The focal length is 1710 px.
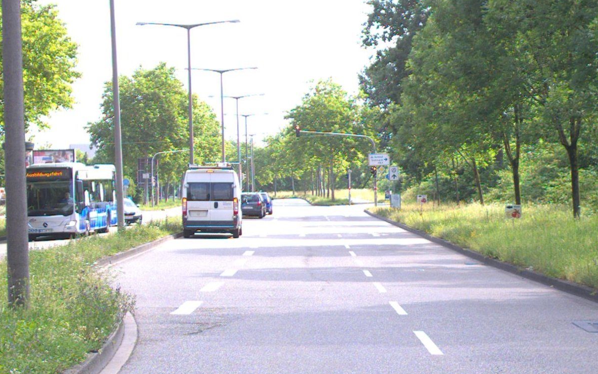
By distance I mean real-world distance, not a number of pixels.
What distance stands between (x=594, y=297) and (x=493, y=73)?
94.2ft

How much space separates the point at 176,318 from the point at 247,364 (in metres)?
6.05

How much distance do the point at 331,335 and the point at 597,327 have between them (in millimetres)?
3421

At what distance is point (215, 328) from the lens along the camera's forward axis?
2025 cm

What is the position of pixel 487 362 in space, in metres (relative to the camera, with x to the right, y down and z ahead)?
(1.78, 1.65, 16.05)

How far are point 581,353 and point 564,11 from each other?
1066 inches

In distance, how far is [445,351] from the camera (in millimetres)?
17159

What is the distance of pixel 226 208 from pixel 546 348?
44786 mm

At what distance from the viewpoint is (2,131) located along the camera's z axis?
71.0 meters

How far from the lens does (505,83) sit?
54.6 m

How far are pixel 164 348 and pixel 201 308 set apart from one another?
20.8 feet

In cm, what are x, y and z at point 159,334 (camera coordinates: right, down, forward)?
(-158, 166, 1941)

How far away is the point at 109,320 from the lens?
54.6 ft

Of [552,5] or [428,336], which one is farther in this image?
[552,5]

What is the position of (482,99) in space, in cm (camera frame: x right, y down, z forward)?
(636, -300, 5904)

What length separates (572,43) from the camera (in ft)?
140

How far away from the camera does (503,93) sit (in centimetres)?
5600

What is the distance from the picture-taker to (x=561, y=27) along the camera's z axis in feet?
131

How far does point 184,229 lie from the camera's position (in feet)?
199
